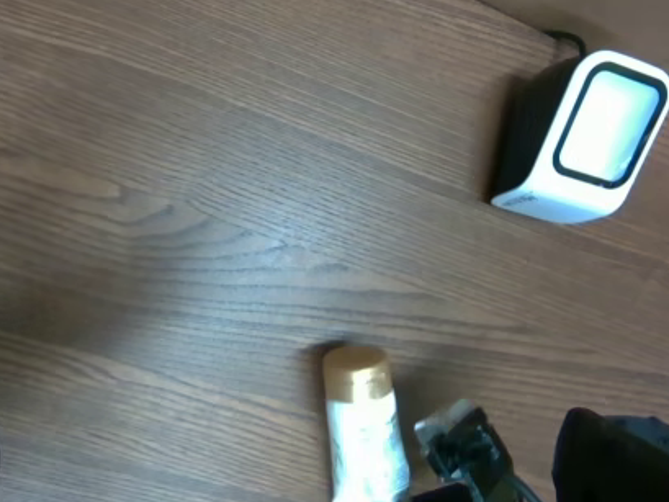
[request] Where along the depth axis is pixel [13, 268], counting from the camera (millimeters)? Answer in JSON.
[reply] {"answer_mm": 346}
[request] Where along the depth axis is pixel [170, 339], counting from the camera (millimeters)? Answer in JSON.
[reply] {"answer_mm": 384}
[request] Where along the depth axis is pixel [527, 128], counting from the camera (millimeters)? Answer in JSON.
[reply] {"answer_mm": 444}
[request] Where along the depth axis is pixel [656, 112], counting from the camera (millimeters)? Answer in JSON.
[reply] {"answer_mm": 426}
